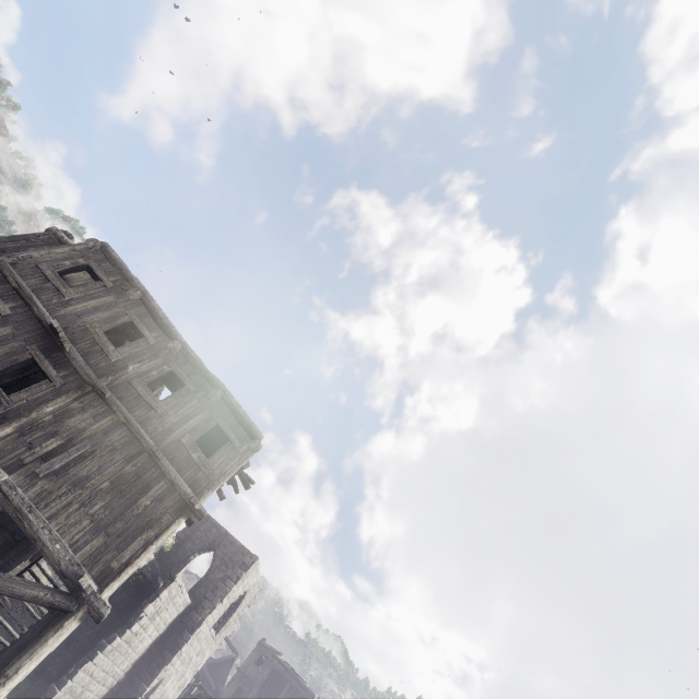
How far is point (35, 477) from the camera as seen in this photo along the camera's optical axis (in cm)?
853

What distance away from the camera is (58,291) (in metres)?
10.7

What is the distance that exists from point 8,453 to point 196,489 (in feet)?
14.8

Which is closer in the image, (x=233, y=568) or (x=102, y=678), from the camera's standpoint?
(x=102, y=678)

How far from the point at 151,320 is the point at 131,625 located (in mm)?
16915

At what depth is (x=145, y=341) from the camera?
37.9 feet

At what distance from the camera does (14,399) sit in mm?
8930

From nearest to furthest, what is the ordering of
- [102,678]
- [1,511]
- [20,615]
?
1. [1,511]
2. [102,678]
3. [20,615]

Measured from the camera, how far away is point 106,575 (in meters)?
8.56

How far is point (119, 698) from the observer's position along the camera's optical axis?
19.1 metres

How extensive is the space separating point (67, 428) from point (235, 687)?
1428 inches

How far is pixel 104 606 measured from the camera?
8.27 meters

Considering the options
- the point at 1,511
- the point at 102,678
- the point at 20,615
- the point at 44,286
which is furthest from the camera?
the point at 20,615

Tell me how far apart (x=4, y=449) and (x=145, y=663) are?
20091mm

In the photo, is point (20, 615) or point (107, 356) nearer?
point (107, 356)

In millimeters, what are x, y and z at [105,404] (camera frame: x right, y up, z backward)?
(-7017, -1586, -10047)

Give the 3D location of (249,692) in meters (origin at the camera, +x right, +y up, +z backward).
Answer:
(-8.95, -30.76, -31.30)

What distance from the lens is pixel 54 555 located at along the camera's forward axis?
26.6 feet

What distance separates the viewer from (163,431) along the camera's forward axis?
10.6 m

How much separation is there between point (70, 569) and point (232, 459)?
14.8ft

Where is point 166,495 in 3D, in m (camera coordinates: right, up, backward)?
(-5.21, -4.16, -9.96)

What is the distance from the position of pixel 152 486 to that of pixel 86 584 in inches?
98.2

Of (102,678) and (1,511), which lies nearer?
(1,511)
